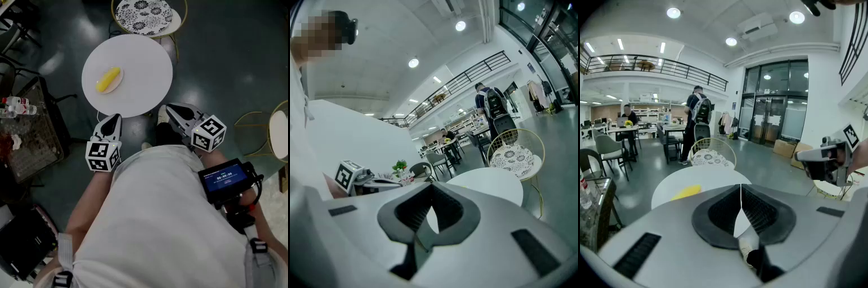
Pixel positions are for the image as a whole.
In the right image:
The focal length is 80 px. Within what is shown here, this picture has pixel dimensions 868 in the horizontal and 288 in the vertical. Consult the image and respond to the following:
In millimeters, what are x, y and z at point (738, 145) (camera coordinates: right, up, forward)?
(642, -64, 3783)

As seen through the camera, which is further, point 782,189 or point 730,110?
point 730,110

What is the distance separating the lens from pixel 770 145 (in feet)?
12.341

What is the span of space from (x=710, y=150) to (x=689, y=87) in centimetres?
430.0

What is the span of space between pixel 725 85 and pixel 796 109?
4.573 meters

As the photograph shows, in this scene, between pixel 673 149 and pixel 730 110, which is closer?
pixel 673 149

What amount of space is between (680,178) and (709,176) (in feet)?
0.576

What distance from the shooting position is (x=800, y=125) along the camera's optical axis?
2689 millimetres

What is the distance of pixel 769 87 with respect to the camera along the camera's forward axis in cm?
352.5

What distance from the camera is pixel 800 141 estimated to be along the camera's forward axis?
2588mm

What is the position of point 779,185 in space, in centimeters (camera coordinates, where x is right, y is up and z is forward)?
(115.4, -89.6, 144.4)

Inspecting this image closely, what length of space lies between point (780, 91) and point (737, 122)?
279.7 centimetres

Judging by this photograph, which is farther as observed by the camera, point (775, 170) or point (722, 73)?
point (722, 73)

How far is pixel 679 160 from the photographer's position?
2039 millimetres

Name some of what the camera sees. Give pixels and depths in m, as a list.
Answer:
- cob (686, 192): 0.340 m

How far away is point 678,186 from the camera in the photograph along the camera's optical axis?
0.415 m

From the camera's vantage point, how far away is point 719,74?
4.622 meters

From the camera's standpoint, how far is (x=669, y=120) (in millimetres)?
3935
